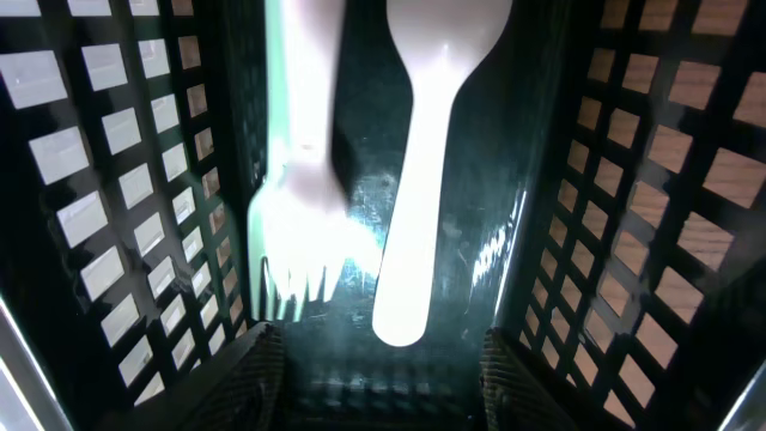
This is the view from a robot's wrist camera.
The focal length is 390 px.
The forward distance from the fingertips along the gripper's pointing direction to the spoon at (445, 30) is 46 millimeters.
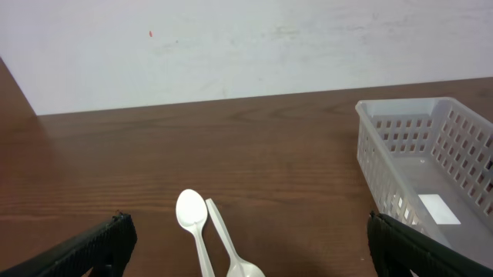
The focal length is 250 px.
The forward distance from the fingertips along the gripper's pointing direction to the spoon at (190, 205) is 174 millimeters.
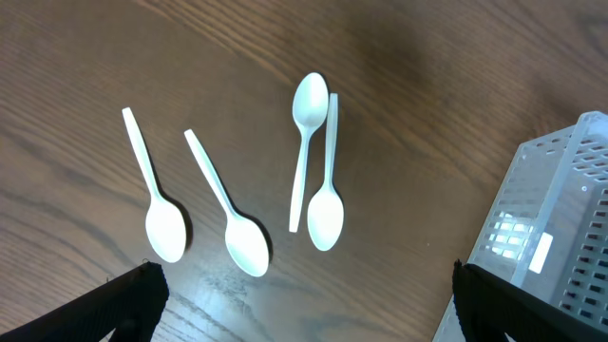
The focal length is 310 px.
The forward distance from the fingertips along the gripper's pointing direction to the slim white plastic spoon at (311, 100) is 256 millimeters.
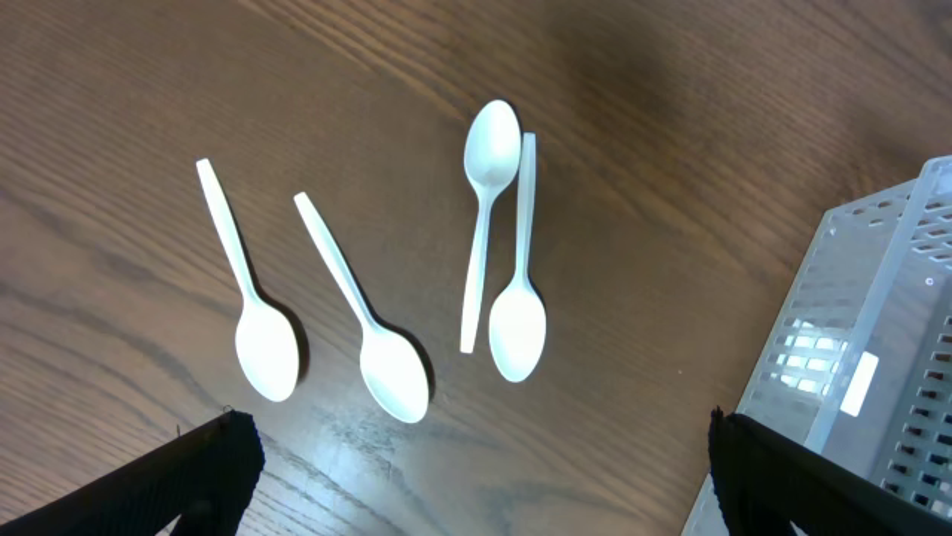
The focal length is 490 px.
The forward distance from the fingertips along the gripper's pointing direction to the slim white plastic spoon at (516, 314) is 202 millimeters.
